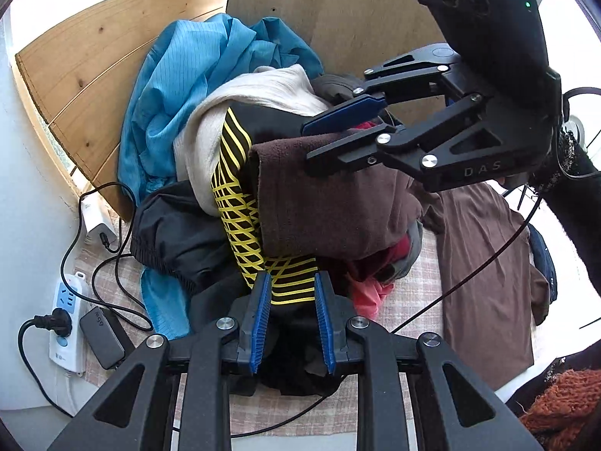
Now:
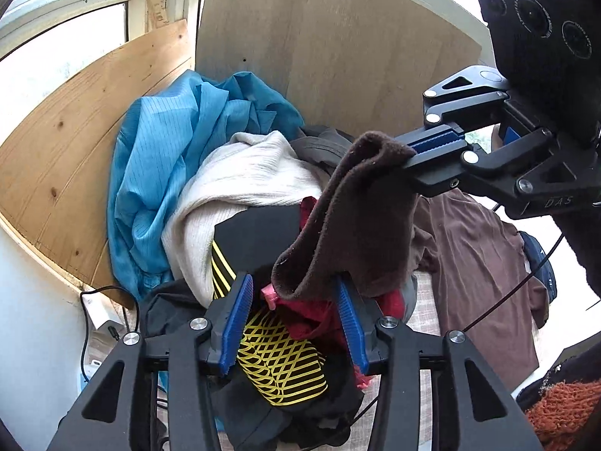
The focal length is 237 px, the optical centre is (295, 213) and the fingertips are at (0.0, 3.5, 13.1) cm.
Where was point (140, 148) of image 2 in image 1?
[171, 54]
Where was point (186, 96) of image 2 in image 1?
[218, 24]
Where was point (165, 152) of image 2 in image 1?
[193, 63]
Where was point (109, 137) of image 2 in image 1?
[140, 52]
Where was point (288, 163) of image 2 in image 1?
[306, 94]
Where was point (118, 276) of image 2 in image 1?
[122, 178]
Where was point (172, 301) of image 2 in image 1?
[172, 204]
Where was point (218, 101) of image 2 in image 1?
[246, 37]
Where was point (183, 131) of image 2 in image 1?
[212, 51]
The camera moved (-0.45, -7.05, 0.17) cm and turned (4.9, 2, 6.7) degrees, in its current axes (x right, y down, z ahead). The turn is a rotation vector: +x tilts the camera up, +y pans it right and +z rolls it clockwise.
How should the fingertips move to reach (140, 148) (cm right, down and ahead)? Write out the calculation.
Match in image 1: (171, 54)
Lens distortion: too large to triangulate
Depth ≈ 18.5 cm
Right of the camera ≈ -14.8 cm
Down from the camera ≈ -6.2 cm
From the fingertips = (right, down, depth) - fingertips = (-14.8, -6.2, 18.5) - (0.0, 3.5, 13.1) = (-14.8, -9.7, 5.4) cm
If I closed now, would that point be between the fingertips? no
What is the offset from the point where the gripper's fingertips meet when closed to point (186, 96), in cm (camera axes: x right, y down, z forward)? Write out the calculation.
Match in image 1: (218, 24)
Lens distortion: too large to triangulate
Depth ≈ 22.7 cm
Right of the camera ≈ -12.5 cm
Down from the camera ≈ -13.5 cm
From the fingertips = (right, down, depth) - fingertips = (-12.5, -13.5, 22.7) - (0.0, 3.5, 13.1) = (-12.5, -17.0, 9.6) cm
If I closed now, would that point be between the fingertips? no
